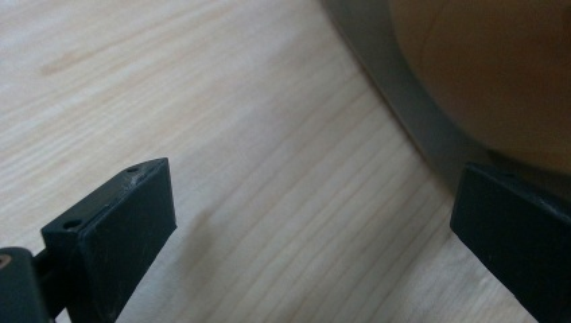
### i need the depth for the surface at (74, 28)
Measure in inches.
5.7 in

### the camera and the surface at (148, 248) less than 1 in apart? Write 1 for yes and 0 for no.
0

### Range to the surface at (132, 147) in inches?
4.7 in

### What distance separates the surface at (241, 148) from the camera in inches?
4.8 in

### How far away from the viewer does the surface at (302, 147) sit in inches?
4.9 in

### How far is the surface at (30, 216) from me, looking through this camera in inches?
4.2 in

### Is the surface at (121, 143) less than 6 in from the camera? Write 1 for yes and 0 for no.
1

